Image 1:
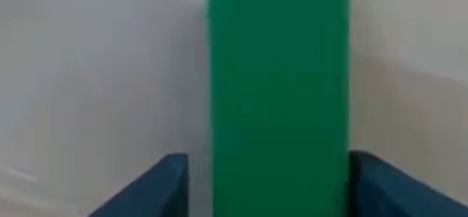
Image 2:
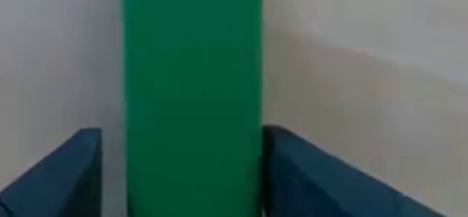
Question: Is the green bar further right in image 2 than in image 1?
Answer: no

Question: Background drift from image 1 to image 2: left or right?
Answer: left

